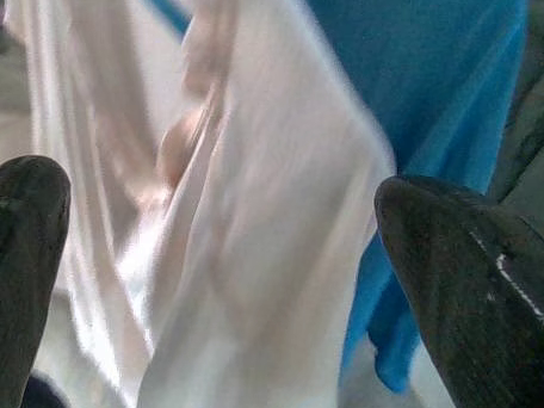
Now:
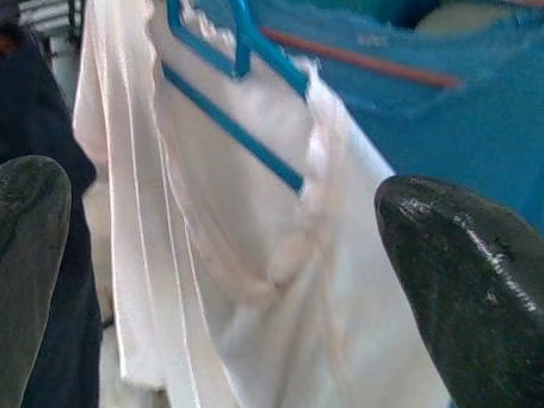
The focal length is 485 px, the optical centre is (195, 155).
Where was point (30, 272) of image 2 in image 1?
on the gripper
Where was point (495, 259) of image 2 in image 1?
on the gripper
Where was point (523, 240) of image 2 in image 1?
on the gripper
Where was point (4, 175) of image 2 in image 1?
on the gripper
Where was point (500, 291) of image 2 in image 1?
on the gripper
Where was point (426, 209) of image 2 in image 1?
on the gripper
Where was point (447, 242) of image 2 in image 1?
on the gripper
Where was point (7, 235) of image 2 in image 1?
on the gripper
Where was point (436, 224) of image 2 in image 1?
on the gripper
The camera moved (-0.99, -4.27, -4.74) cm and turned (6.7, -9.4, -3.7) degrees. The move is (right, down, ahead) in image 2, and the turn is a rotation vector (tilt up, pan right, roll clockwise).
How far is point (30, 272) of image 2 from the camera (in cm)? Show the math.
In image 1: it moves with the camera, so can't triangulate
Depth by eye ≈ 7.8 cm
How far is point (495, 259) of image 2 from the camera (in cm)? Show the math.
In image 1: it moves with the camera, so can't triangulate
Depth by eye ≈ 6.8 cm
